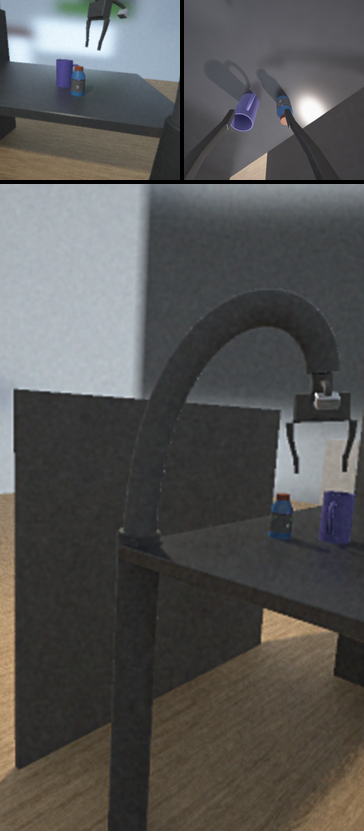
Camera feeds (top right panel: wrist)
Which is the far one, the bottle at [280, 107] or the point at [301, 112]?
point at [301, 112]
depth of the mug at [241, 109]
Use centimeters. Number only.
24.5
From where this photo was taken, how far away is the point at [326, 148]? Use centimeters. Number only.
62.1
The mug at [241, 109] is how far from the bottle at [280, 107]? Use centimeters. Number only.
11.3
